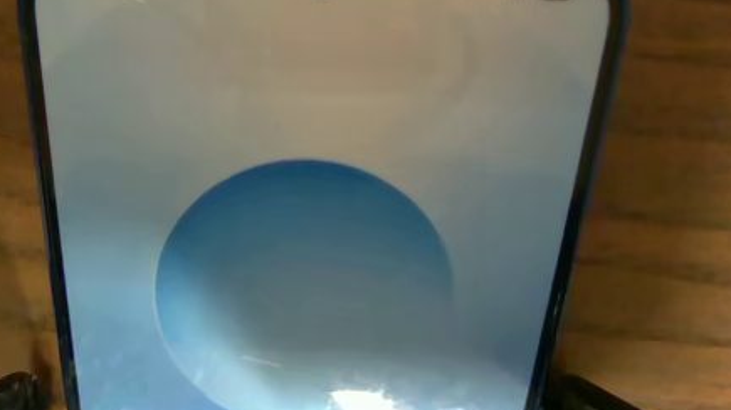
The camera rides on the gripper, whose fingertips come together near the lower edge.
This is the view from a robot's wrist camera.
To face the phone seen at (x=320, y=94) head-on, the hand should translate 5 mm to the right and 55 mm up.
